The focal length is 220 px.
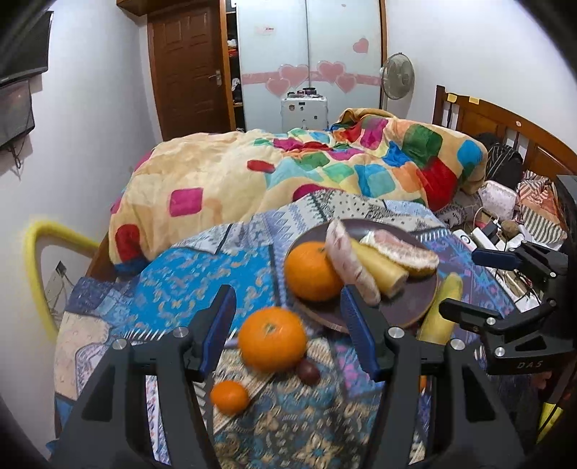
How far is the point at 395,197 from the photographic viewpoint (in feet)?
1.744

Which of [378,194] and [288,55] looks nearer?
[378,194]

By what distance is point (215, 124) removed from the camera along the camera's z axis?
2.202 m

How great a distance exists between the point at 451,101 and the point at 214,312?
1.768m

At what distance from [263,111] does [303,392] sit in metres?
2.020

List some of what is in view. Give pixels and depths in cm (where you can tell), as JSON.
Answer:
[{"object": "bright patchwork quilt", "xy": [306, 172]}, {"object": "dark round fruit", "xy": [308, 372], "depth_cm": 16.4}]

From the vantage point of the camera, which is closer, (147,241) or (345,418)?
(345,418)

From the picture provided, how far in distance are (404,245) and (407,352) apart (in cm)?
23.1

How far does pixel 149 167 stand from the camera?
570 mm

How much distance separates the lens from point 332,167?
608mm

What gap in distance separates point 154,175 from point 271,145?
1.434 ft

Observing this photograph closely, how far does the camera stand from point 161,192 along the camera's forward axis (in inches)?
20.53

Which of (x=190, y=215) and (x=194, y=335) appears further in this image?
(x=190, y=215)

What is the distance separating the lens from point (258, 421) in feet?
0.451

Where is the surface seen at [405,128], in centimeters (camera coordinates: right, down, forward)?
(41.6, -37.3, 65.5)

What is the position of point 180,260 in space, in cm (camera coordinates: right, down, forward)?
(-18.8, 4.8, 35.0)

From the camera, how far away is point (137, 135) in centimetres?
168.3

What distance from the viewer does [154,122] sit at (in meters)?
2.000
